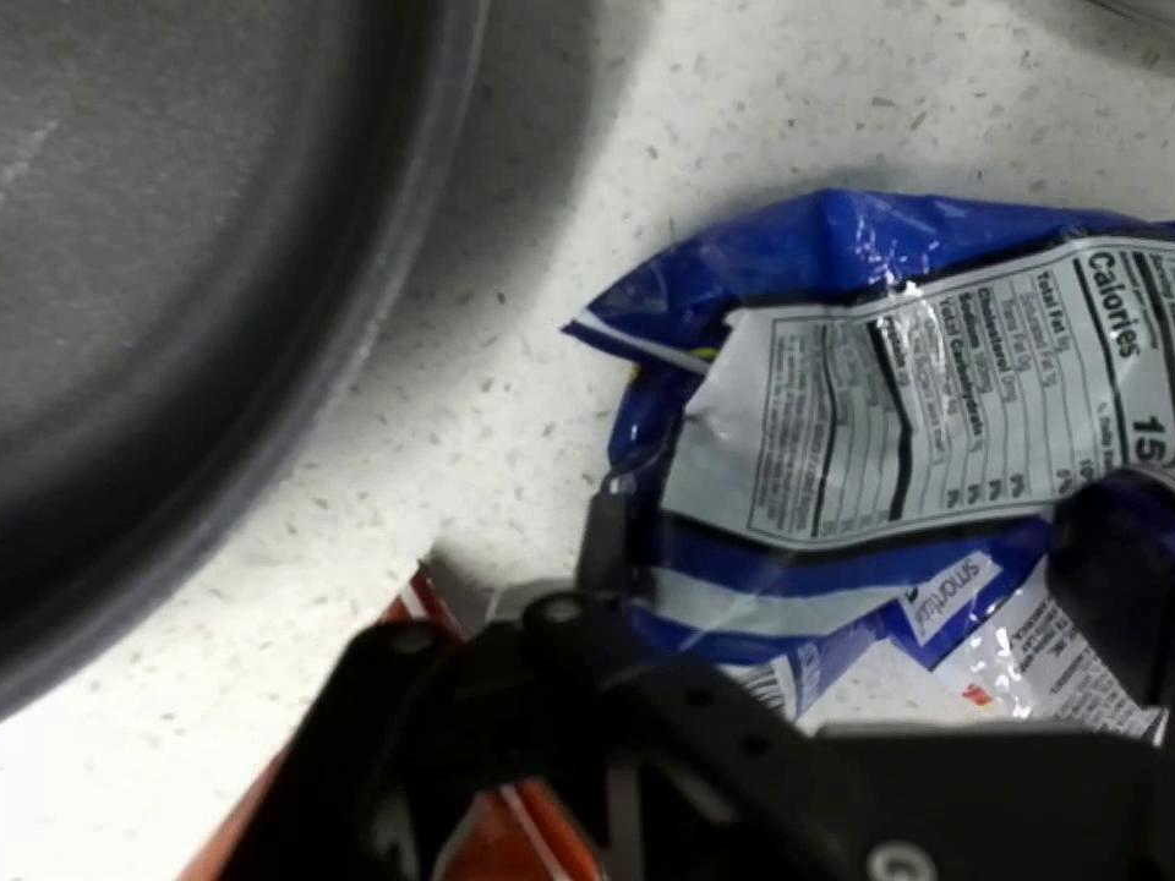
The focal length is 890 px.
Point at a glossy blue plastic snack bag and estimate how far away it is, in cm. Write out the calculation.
Position in the image: (928, 417)
Opposite edges: (898, 645), (924, 195)
Size in pixels = √((924 - 898)² + (645 - 195)²) = 451 px
Actual size ≈ 7.9 cm
Distance from the camera = focal length × actual size / size in pixels = 890 × 7.9 / 451 = 15.6 cm
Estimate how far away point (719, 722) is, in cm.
8.6
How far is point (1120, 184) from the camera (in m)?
0.197
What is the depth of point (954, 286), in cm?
15.3
